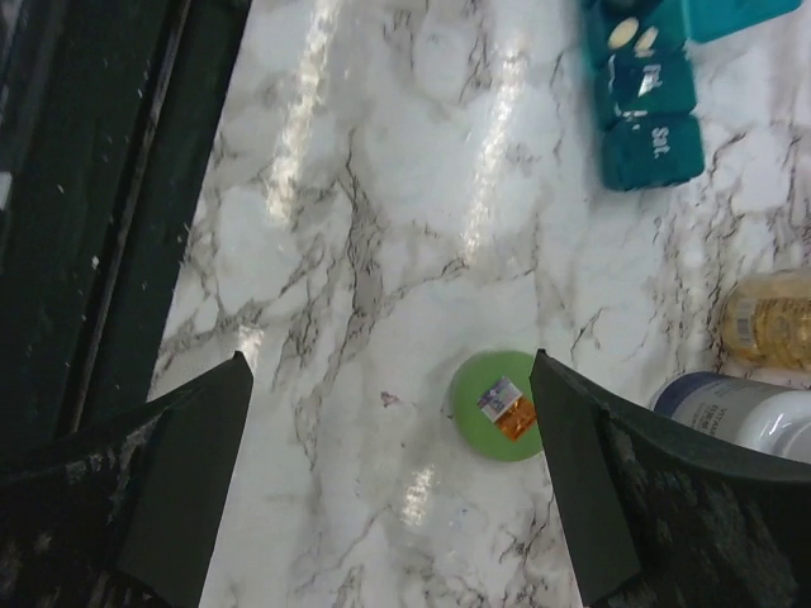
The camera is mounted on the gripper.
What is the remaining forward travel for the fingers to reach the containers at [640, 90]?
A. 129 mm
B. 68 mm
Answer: A
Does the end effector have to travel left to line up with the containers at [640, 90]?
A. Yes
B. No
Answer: B
